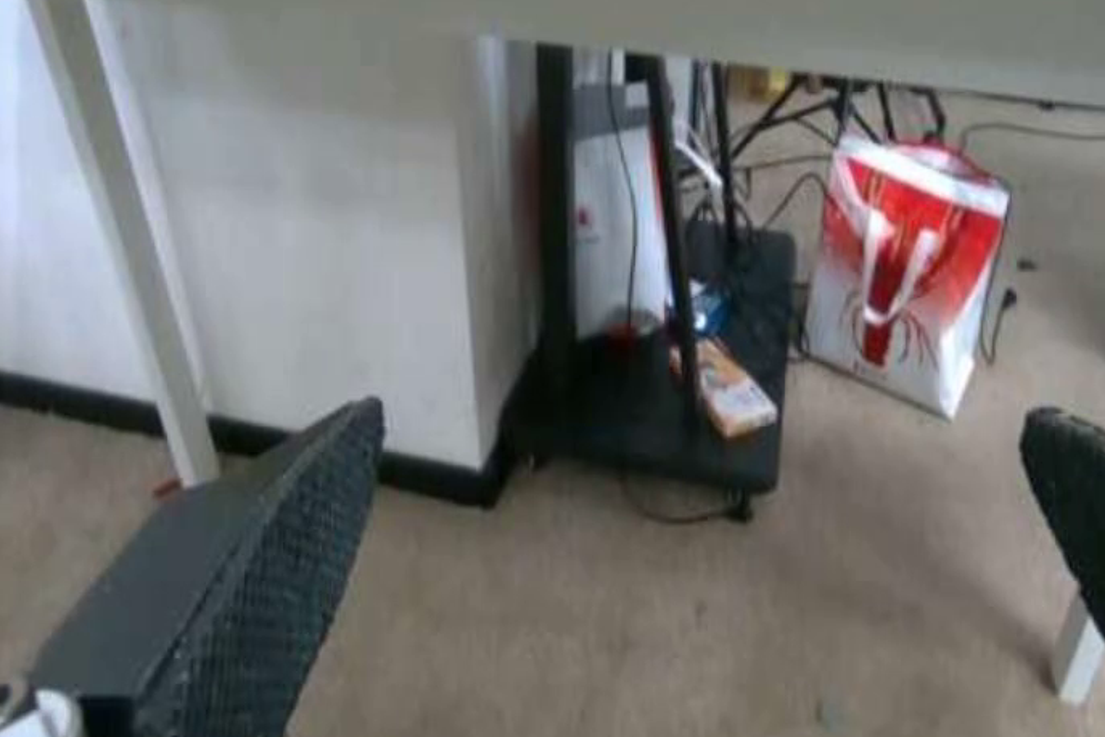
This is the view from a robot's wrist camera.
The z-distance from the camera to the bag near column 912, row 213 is 127.2 centimeters.
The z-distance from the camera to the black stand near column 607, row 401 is 121.3 centimeters.
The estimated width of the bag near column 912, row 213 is 27.5 centimeters.
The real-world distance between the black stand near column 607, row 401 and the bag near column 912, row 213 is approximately 55.1 centimeters.
